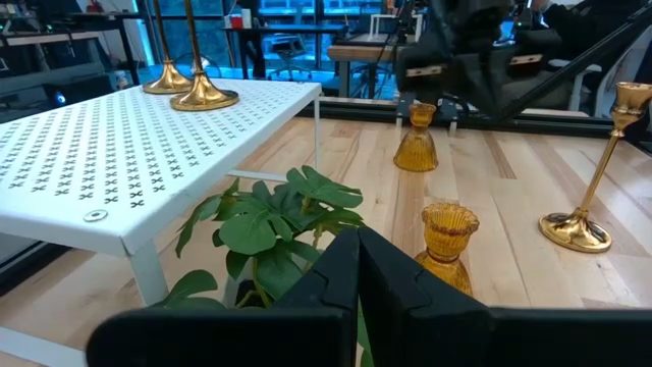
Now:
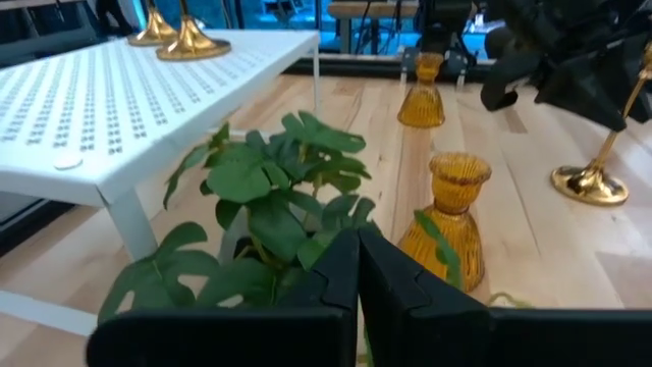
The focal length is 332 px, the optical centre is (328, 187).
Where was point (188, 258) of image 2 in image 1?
[198, 304]
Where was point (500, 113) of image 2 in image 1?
[491, 159]
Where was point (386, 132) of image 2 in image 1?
[382, 175]
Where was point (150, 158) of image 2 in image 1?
[167, 210]
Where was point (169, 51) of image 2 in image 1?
[182, 102]
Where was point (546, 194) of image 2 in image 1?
[534, 239]
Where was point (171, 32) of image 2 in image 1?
[184, 82]
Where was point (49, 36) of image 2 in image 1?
[59, 70]
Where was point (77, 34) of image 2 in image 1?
[87, 68]
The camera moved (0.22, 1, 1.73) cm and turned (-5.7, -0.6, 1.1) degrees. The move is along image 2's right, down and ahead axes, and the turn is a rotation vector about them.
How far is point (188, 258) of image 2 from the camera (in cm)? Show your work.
Same point in image 1: (198, 304)
Lens distortion: small
With the camera's turn undone = (198, 304) rotated by (5.7, 0.6, -1.1) degrees = (208, 270)
Shift in x = 208 - 188 = 20 px
Pixels from centre = 208 - 328 = -120 px
Depth = (focal length * move right - pixels from centre * move ahead) / shift = (332 * 0.22 - (-120) * 1.73) / 20 = (73.04 - (-207.6)) / 20 = 280.64 / 20 = 14.0 cm
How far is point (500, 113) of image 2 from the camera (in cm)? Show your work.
Same point in image 1: (491, 159)
Lens distortion: small
With the camera's turn undone = (491, 159) rotated by (5.7, 0.6, -1.1) degrees = (497, 122)
Shift in y = 122 - 113 = 9 px, too small to triangulate
Depth: about 52.2 cm
